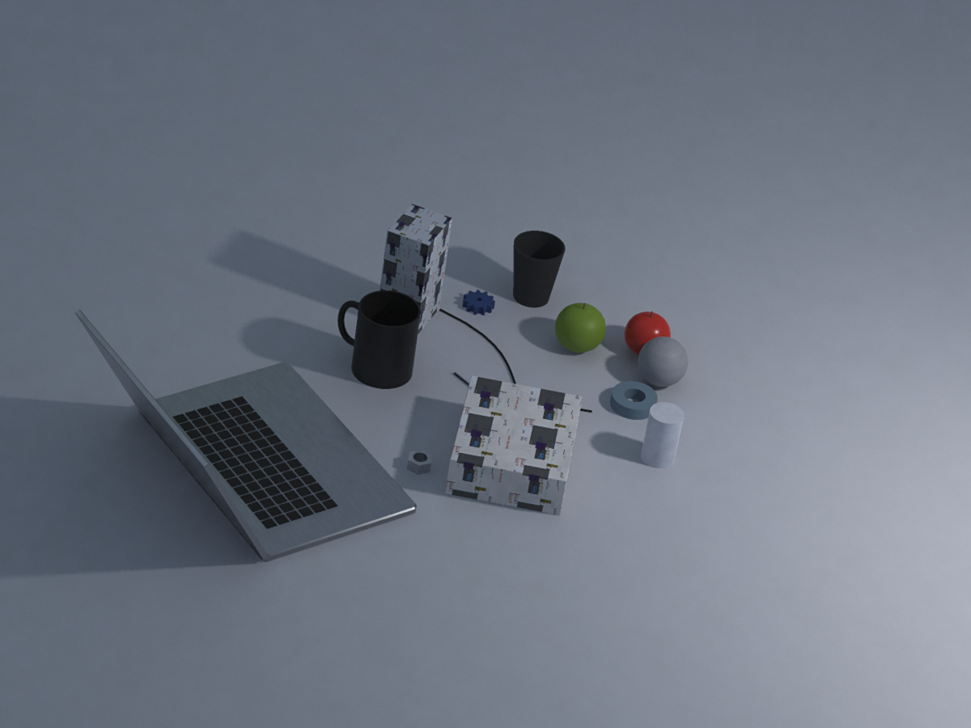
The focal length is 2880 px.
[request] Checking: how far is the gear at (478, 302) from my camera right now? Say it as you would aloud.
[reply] Four hundred thirty-one centimetres.
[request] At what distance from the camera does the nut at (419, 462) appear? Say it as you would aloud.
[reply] Three hundred ninety-nine centimetres.
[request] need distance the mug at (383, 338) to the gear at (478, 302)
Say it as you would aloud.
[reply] Twenty-seven centimetres.
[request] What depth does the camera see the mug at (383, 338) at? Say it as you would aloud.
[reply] Four hundred eight centimetres.
